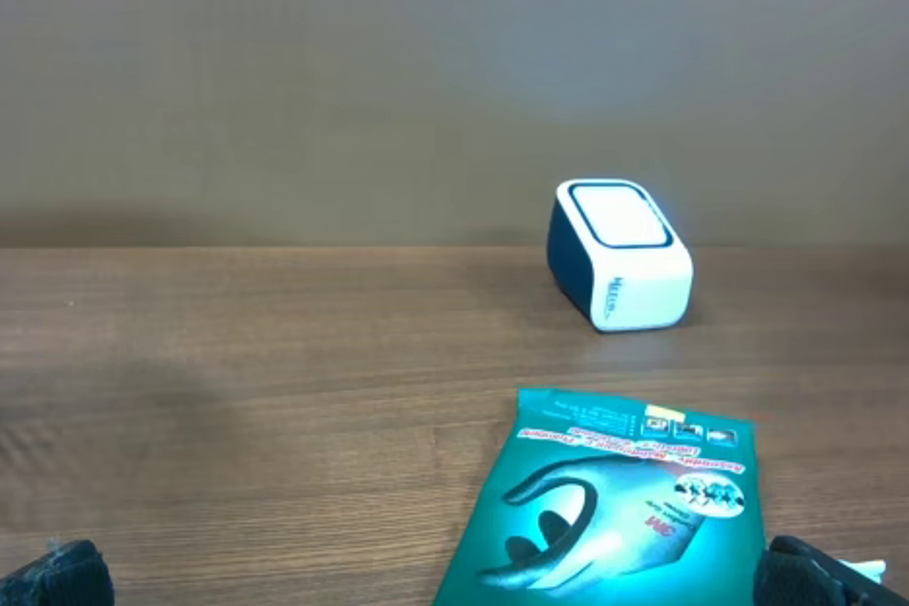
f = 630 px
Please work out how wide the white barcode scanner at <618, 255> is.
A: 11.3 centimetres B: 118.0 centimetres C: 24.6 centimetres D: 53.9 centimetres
A
